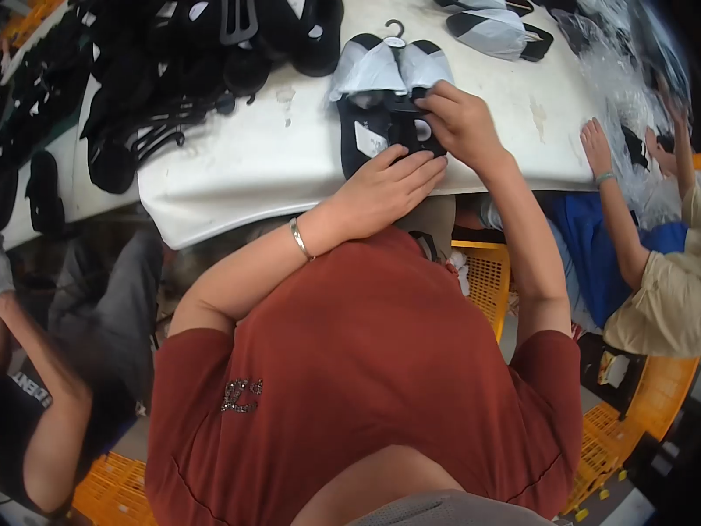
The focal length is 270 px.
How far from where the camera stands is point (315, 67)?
13.70 inches

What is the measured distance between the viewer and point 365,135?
31.9cm

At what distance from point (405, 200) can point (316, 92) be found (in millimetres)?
240

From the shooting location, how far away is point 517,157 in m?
0.416

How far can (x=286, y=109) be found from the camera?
374mm

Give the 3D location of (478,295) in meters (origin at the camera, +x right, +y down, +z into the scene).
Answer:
(0.580, 0.147, 1.119)

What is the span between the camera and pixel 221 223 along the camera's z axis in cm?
42.6

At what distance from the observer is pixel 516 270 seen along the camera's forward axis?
0.327m

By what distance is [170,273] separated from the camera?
1.193 m

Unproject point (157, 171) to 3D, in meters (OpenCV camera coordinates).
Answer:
(-0.327, -0.158, 0.356)

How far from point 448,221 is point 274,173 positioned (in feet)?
1.278

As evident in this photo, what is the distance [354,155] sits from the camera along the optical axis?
1.252 ft

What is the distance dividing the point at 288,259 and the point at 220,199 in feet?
0.605

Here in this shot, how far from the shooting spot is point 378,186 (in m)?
0.306

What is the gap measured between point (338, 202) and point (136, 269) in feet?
1.744

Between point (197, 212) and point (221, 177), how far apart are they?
7.7 cm

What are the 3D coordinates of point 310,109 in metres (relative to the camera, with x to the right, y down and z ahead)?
(-0.059, -0.245, 0.377)

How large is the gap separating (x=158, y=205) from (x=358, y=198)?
34.8 centimetres
